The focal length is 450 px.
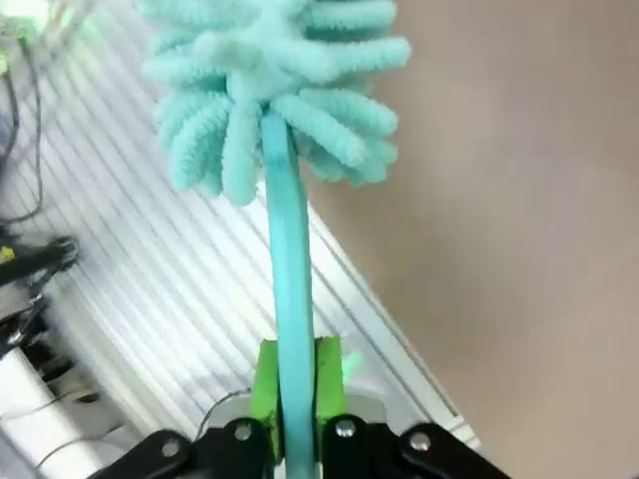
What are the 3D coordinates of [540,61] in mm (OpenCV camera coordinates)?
(175, -139, 305)

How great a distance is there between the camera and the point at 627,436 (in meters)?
0.348

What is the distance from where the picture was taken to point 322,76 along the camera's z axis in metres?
0.090

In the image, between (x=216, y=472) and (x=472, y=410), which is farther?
(x=472, y=410)

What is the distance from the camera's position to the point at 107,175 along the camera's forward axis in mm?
564

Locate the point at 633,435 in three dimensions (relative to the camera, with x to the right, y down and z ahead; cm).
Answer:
(32.4, 19.5, 34.6)

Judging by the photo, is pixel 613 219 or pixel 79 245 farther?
pixel 79 245

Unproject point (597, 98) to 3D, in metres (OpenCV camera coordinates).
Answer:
(0.224, -0.112, 0.300)

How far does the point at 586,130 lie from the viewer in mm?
308

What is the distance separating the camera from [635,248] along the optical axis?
31.6cm

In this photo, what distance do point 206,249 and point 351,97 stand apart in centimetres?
48.2

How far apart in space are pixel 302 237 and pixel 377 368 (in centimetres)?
46.2

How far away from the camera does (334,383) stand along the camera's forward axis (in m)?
0.118

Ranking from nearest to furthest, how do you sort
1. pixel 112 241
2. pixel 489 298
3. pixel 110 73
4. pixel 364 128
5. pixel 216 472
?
pixel 216 472, pixel 364 128, pixel 489 298, pixel 110 73, pixel 112 241

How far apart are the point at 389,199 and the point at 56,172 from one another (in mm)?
503

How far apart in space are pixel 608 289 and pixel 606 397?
0.363 ft

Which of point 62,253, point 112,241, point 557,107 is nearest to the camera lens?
point 557,107

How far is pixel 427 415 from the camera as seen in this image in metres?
0.531

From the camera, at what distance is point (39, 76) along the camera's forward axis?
555mm

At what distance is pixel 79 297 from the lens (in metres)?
0.616

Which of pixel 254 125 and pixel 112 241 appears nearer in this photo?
pixel 254 125

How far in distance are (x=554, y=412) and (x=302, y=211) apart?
38.0cm
